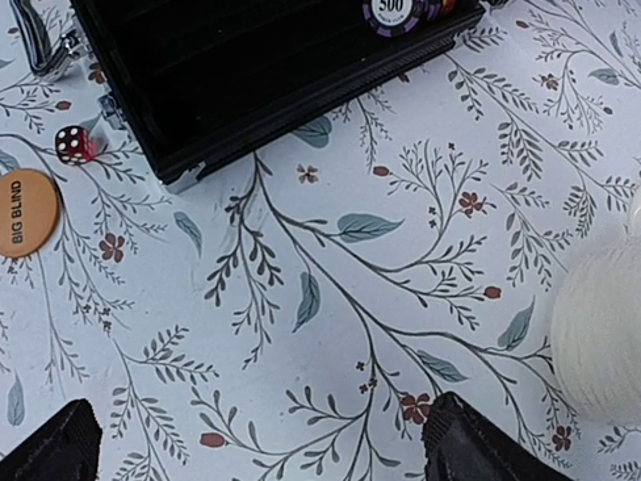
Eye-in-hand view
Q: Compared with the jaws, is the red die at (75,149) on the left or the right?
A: left
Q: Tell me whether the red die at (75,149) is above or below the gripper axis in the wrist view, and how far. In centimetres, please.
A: up: 1.8
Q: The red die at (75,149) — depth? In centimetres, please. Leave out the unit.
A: 21.1
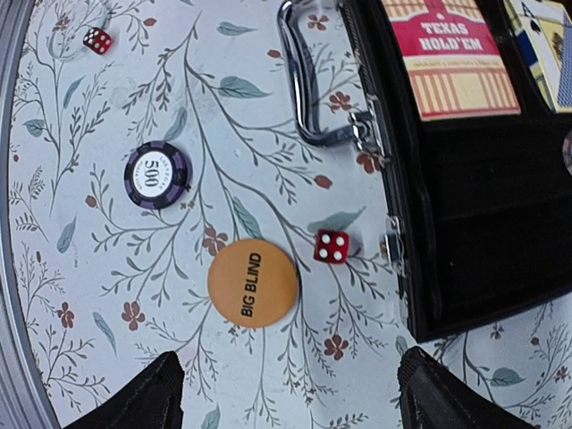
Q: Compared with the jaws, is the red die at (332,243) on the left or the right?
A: right
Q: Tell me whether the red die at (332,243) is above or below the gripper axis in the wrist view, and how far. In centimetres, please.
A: up: 1.3
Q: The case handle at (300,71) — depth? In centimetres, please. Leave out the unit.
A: 15.5
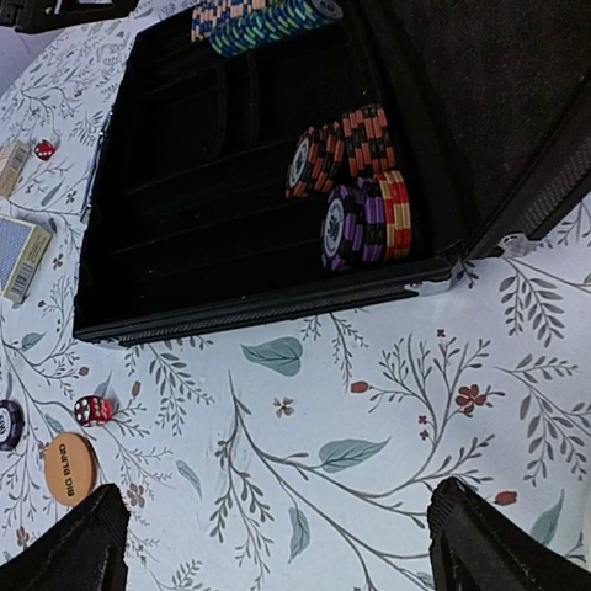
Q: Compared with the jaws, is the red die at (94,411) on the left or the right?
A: left
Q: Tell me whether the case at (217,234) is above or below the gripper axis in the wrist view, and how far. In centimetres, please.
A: up: 1.9
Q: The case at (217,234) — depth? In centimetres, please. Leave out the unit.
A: 22.7
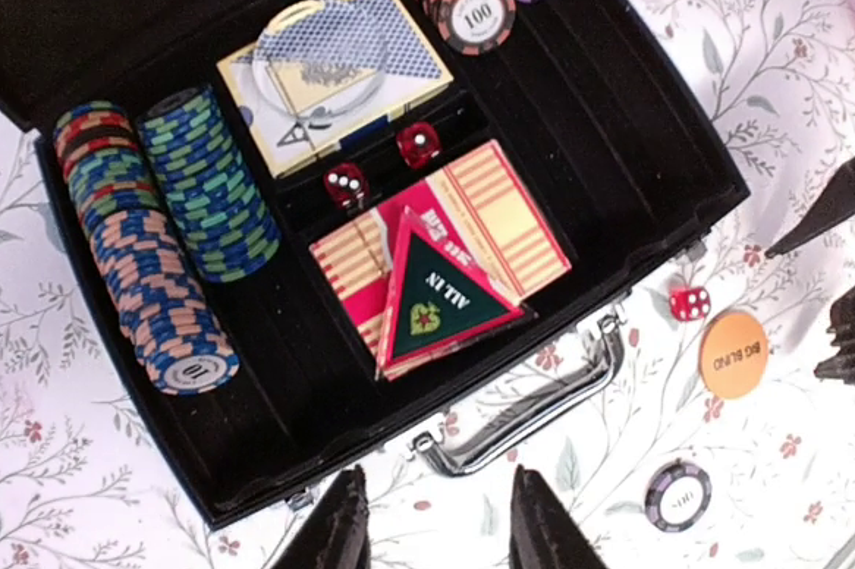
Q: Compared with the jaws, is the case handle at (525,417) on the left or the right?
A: right
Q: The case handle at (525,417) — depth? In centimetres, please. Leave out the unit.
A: 21.7
